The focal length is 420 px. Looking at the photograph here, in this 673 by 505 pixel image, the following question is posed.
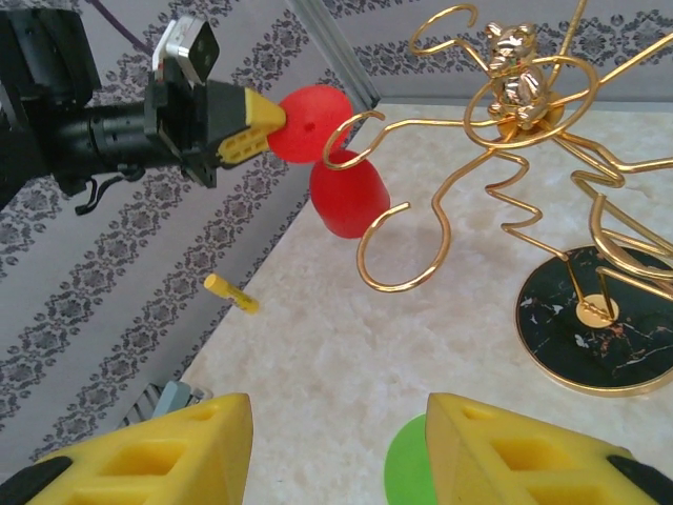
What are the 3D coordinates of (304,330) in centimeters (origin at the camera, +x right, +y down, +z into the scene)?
(-4.9, 11.3, 63.2)

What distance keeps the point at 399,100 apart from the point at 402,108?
40 millimetres

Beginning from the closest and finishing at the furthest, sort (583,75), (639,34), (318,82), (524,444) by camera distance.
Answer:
(524,444) → (639,34) → (583,75) → (318,82)

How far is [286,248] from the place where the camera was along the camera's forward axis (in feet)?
2.506

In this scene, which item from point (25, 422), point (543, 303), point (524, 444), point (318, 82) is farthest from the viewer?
point (318, 82)

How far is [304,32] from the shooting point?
2.537 feet

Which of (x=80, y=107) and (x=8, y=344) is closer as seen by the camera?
(x=80, y=107)

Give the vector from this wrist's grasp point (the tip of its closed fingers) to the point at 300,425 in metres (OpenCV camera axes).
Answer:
(-0.049, 0.188, 0.454)

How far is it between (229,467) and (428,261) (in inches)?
20.32

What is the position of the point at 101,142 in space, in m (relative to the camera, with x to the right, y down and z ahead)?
(-0.190, -0.092, 0.330)

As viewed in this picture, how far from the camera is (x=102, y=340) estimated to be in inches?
27.75

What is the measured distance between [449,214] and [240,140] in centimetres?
35.0

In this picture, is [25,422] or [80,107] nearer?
[80,107]

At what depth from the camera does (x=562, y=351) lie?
400 millimetres

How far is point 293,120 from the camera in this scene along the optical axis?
350mm

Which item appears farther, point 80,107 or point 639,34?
point 639,34

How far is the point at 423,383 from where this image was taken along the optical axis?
0.483m

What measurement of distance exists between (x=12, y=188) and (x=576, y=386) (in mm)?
500

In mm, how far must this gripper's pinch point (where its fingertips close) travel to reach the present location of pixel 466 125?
190

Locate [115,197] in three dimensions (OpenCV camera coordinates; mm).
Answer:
(-352, -95, 653)

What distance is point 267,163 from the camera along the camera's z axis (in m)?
0.808

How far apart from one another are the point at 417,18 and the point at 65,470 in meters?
0.731

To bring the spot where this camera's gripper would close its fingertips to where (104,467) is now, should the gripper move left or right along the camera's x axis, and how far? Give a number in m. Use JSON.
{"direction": "left", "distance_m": 0.036}

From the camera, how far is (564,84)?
0.583 metres

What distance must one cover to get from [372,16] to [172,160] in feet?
1.712

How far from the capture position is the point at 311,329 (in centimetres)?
62.5

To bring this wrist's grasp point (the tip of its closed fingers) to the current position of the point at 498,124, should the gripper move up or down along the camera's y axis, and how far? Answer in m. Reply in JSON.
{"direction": "up", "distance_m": 0.110}
